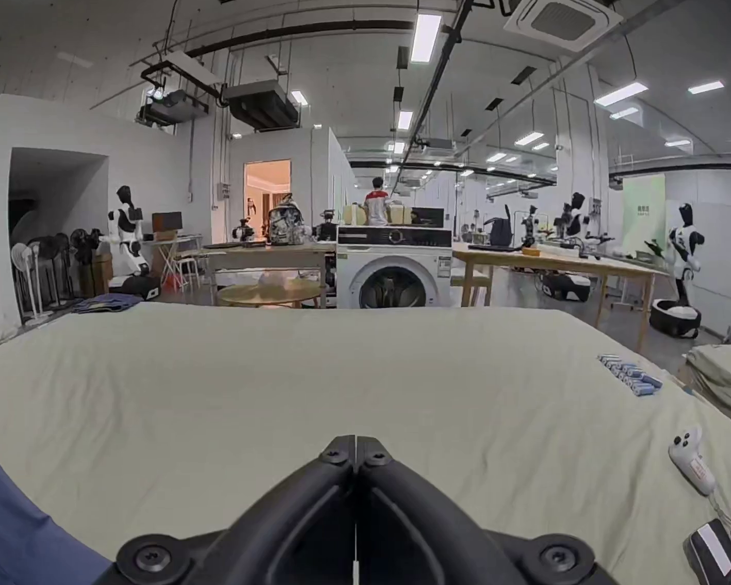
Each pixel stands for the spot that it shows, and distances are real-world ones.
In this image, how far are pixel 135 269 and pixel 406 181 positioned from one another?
23.419 feet

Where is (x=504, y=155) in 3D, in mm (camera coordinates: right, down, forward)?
(4099, -4093, 7501)

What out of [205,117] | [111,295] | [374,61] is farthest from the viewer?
[374,61]

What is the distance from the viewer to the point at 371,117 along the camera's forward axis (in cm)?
811.6

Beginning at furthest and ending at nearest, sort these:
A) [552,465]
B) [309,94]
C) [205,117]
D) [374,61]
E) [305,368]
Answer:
[309,94], [374,61], [205,117], [305,368], [552,465]

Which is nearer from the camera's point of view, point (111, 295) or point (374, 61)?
point (111, 295)

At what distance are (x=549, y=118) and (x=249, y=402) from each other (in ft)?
29.328

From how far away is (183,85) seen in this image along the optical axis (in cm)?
406.0

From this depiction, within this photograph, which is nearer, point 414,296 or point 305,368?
point 305,368

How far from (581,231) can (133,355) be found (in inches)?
185.50

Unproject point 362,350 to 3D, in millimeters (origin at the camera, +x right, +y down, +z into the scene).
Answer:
(-7, 133, 671)

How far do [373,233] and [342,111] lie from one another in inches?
336.44

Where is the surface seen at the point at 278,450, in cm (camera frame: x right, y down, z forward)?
(-11.6, 21.0, 34.1)

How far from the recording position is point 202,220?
550.0cm

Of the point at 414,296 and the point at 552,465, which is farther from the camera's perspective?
the point at 414,296

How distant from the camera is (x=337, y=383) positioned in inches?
20.48

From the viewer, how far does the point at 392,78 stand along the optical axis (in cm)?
690.4

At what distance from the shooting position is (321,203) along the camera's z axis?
20.521ft

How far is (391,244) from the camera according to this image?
4.749 ft

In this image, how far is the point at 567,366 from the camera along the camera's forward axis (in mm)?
563

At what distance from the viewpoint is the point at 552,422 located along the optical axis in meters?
0.382

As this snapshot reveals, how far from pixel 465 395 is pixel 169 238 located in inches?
217.82

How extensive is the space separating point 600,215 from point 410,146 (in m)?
5.357
